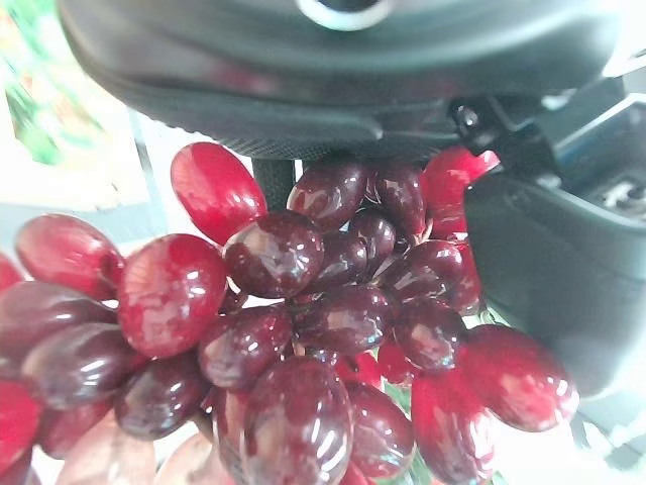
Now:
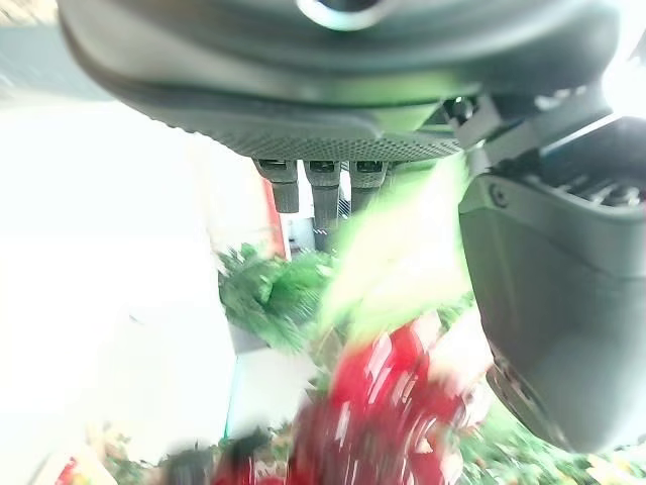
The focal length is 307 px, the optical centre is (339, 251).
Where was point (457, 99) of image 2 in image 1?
on the gripper
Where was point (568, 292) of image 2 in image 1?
on the gripper
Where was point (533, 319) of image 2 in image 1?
on the gripper
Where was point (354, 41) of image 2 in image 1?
on the gripper
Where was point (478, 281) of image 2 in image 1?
on the gripper
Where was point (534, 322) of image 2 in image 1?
on the gripper
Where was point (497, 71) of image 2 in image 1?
on the gripper
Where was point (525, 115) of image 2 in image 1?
on the gripper
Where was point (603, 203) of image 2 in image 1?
on the gripper
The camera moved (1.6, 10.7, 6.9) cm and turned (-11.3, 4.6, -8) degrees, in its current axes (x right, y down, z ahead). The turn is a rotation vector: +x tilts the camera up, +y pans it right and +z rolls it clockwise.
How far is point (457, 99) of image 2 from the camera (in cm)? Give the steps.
Match in image 1: it moves with the camera, so can't triangulate
Estimated depth ≈ 5.5 cm
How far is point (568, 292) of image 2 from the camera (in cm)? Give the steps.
Match in image 1: it moves with the camera, so can't triangulate
Estimated depth ≈ 5.9 cm
